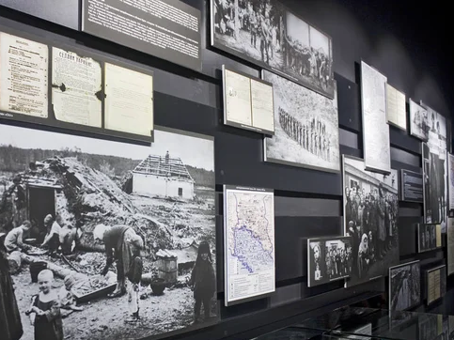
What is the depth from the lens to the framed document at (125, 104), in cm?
182.8
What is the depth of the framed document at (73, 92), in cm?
164.9
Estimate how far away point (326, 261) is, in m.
3.143
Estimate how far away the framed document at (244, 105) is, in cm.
248.2
